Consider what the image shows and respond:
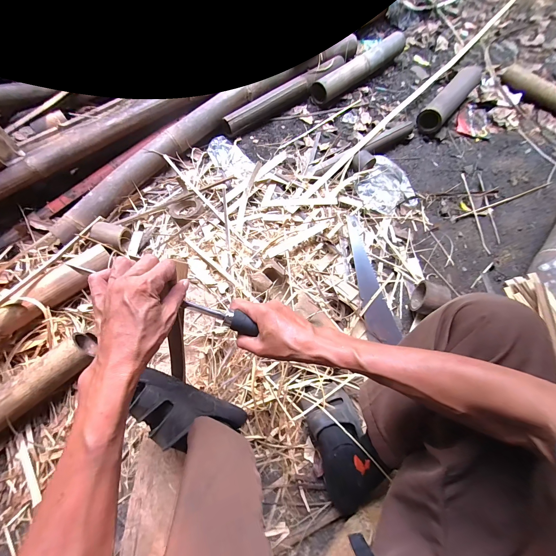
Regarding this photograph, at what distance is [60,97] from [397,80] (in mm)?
1195

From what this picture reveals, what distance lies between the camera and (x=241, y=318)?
1.176 ft

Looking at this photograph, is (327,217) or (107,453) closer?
(107,453)

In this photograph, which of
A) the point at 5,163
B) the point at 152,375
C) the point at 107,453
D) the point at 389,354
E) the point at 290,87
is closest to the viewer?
the point at 107,453

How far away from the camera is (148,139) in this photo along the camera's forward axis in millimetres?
820

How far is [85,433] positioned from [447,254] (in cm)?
86.3

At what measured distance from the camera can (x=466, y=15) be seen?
124.9 centimetres

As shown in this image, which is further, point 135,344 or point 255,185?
point 255,185

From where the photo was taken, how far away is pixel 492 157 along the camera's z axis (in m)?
0.927

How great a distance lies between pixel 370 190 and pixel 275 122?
43.6 centimetres

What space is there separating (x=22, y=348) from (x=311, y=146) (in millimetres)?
992

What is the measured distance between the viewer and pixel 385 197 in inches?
32.48

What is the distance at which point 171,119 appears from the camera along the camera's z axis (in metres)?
0.857

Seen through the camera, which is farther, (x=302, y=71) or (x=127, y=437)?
(x=302, y=71)

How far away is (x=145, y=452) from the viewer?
0.522m

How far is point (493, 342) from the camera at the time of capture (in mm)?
300

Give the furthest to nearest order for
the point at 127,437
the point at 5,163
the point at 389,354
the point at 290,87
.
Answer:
the point at 290,87, the point at 5,163, the point at 127,437, the point at 389,354

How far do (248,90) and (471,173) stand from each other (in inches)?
31.32

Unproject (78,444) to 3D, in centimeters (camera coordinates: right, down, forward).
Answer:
(-16.7, 13.9, 22.0)

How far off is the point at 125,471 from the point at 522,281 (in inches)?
36.00

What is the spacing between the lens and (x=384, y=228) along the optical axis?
78.7cm

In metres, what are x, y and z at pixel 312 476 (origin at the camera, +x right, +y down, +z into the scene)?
(0.072, 0.414, 0.549)

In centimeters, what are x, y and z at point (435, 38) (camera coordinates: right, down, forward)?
(69.1, -105.2, 115.7)
